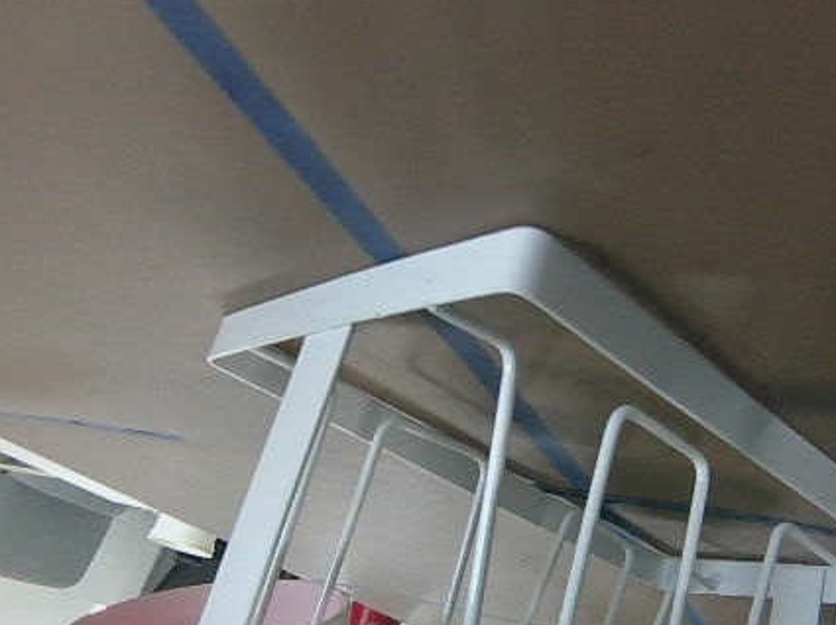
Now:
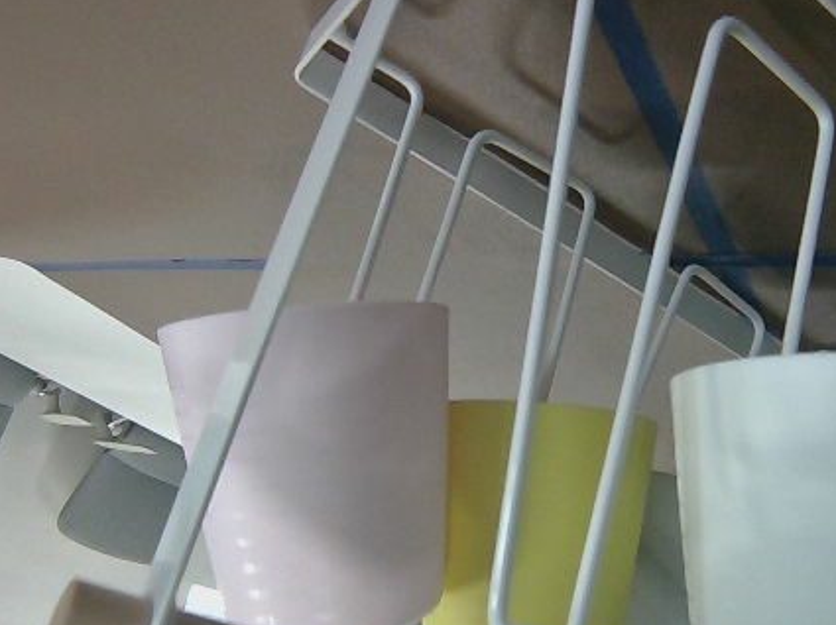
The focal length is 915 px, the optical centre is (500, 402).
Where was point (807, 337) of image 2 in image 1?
[668, 546]
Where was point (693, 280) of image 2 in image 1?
[564, 503]
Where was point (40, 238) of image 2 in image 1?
out of view
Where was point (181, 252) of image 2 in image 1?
[81, 418]
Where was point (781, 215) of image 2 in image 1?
[636, 482]
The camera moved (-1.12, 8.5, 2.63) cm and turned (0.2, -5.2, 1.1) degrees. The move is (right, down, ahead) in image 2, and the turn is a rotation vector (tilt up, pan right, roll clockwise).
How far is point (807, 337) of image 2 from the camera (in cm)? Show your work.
In image 1: (668, 546)
Lens distortion: small
Corrected for the turn = (668, 546) rotated by (-0.2, 5.2, -1.1) degrees = (759, 548)
Shift in y = 548 − 337 = 211 px
Pixels from centre = 548 − 402 = 146 px
Depth = (focal length × move down − pixels from centre × move ahead) / shift = (915 × 8.5 − 146 × 2.63) / 211 = (7777.5 − 383.98) / 211 = 7393.52 / 211 = 35.0 cm
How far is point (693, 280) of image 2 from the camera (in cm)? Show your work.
In image 1: (564, 503)
Lens distortion: small
Corrected for the turn = (564, 503) rotated by (-0.2, 5.2, -1.1) degrees = (650, 505)
Shift in y = 505 − 280 = 225 px
Pixels from centre = 505 − 402 = 103 px
Depth = (focal length × move down − pixels from centre × move ahead) / shift = (915 × 8.5 − 103 × 2.63) / 225 = (7777.5 − 270.89) / 225 = 7506.61 / 225 = 33.4 cm
